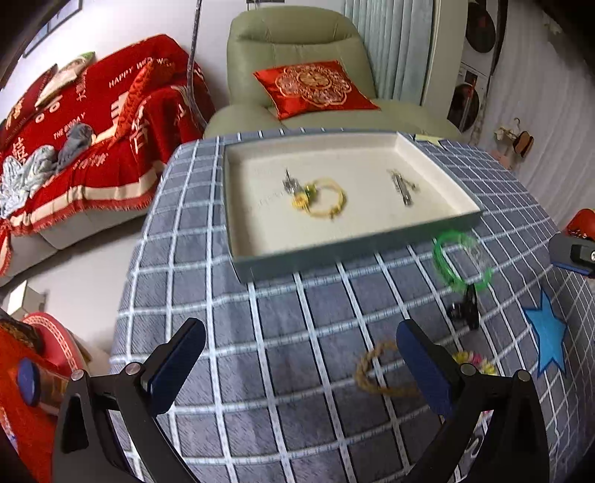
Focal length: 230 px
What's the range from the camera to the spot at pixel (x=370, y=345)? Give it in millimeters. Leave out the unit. 156
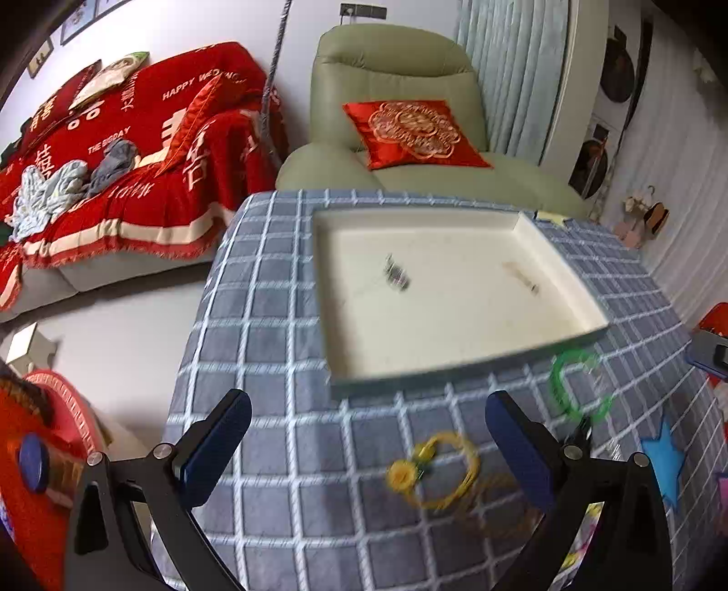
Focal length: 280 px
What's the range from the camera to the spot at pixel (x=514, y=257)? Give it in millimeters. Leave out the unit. 315
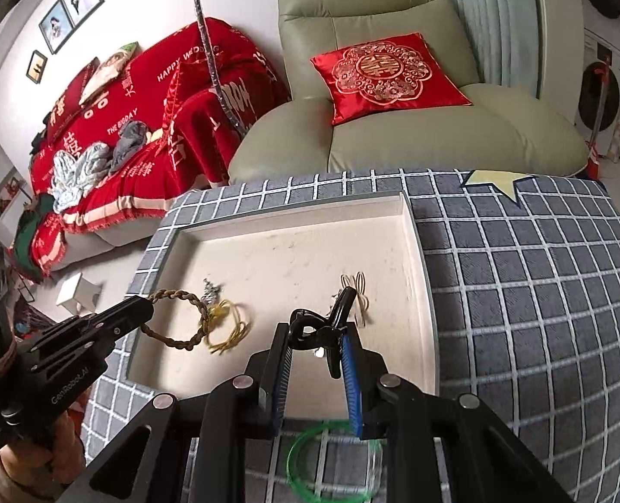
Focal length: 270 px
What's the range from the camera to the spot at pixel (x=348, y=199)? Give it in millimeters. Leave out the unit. 274
